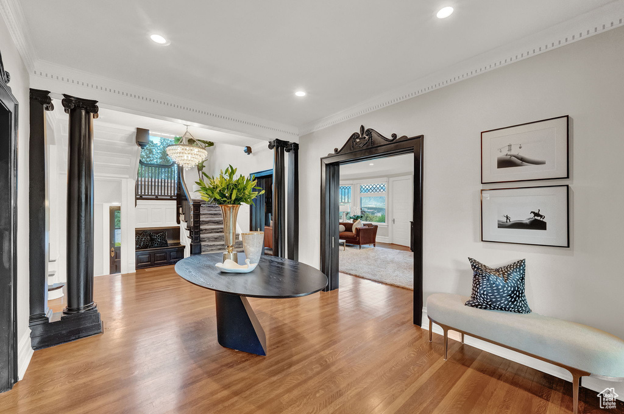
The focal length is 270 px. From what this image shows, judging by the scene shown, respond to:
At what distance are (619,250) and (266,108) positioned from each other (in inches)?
146

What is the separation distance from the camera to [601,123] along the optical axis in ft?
6.29

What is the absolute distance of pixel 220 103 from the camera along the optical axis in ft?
11.6

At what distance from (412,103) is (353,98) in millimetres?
744

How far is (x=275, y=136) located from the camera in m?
4.43

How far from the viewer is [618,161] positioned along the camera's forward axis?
1.84m

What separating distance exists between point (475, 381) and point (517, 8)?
2.70 metres

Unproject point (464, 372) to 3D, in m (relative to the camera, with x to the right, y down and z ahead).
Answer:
(1.22, 1.32, 2.14)

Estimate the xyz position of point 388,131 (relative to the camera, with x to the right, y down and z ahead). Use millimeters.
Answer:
(945, -930, 3301)

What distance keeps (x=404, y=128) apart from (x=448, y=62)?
0.77m

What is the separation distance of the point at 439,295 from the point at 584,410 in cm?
110

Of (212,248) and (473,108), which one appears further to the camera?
(212,248)

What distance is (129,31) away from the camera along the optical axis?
2.09 meters

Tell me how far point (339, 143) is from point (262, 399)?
320cm

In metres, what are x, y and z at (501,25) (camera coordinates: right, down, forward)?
(1.44, -1.37, 2.02)

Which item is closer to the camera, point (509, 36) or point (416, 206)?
point (509, 36)

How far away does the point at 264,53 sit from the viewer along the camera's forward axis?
7.84 ft

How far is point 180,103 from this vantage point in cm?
334

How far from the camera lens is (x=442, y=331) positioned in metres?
2.80

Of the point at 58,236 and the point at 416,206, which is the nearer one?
the point at 416,206

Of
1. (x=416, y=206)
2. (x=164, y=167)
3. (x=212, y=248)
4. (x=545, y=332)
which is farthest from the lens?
(x=164, y=167)

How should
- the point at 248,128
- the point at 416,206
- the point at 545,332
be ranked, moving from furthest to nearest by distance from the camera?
1. the point at 248,128
2. the point at 416,206
3. the point at 545,332

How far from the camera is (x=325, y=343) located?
2566 millimetres
